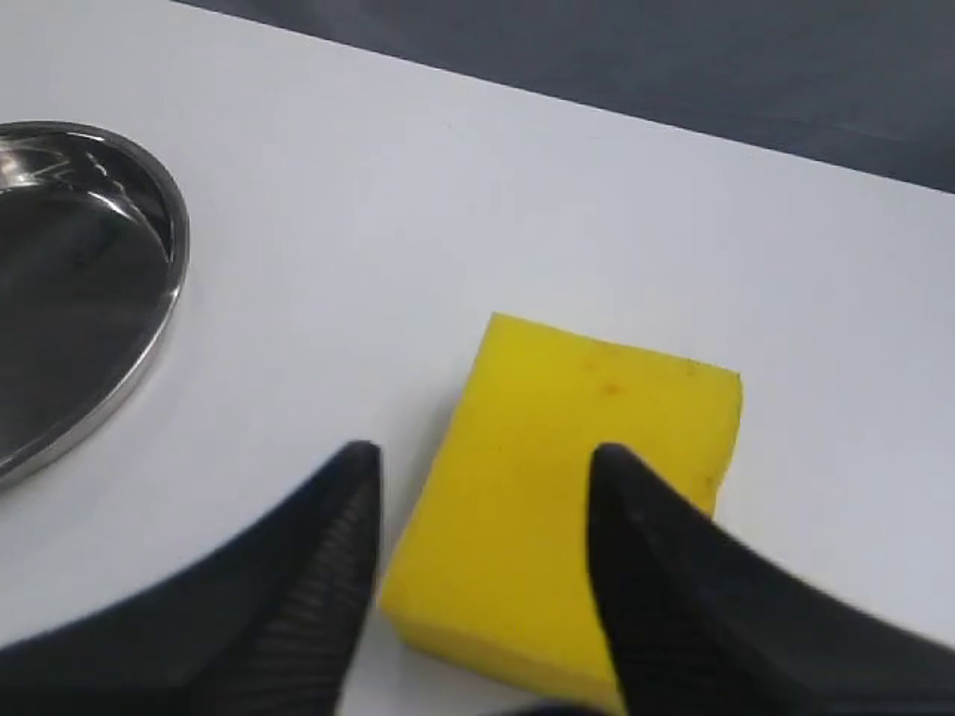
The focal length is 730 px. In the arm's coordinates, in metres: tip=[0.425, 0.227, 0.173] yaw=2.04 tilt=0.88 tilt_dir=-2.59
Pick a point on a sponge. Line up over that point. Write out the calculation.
Sponge: pixel (485, 589)
Going straight down, the gripper lands at: (509, 639)
Error right in the picture ≈ -0.008 m
Error up in the picture ≈ 0.015 m
Picture right, in the arm's axes = (cos(yaw), sin(yaw)) = (cos(2.04), sin(2.04)) = (-0.452, 0.892)
Picture up, in the arm's axes = (-sin(yaw), cos(yaw)) = (-0.892, -0.452)
Move = error right × picture right + error up × picture up = -0.008 × (-0.452, 0.892) + 0.015 × (-0.892, -0.452) = (-0.010, -0.014) m
New position = tip + move = (0.425, 0.227) + (-0.010, -0.014) = (0.415, 0.213) m
Distance to move = √((-0.010)² + (-0.014)²) = 0.017 m
Lined up before the move (within 0.02 m)? 0.017 < 0.02, so yes
